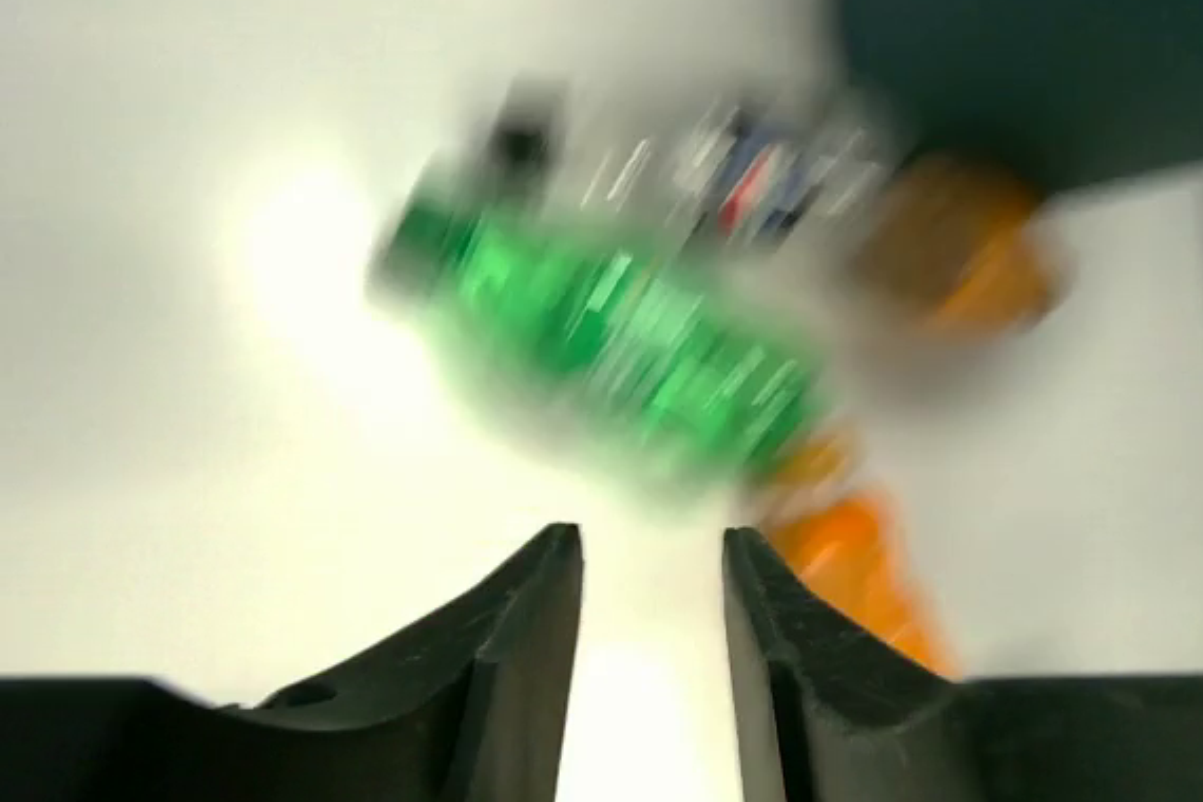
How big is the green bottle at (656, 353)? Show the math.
Physical span: about 16.3 cm
Edge pixels: (410, 207), (798, 438)
Apparent span = sqrt((798 - 410)^2 + (438 - 207)^2) = 452 px
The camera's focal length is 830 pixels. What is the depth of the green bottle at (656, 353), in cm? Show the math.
Distance from the camera = focal length * physical span / apparent span = 830 * 16.3 / 452 = 29.9 cm
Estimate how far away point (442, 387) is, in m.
0.301
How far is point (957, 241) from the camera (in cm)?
34.1
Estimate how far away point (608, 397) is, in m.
0.278
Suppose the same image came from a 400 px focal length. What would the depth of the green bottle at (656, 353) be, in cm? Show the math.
Distance from the camera = focal length * physical span / apparent span = 400 * 16.3 / 452 = 14.4 cm
